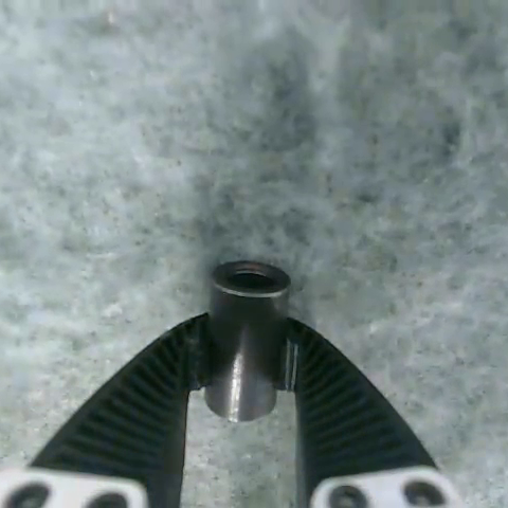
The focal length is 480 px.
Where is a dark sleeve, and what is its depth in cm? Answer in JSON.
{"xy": [248, 302], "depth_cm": 10.5}
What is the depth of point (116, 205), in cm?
11.6
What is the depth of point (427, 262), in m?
0.120
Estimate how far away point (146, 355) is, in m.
0.106
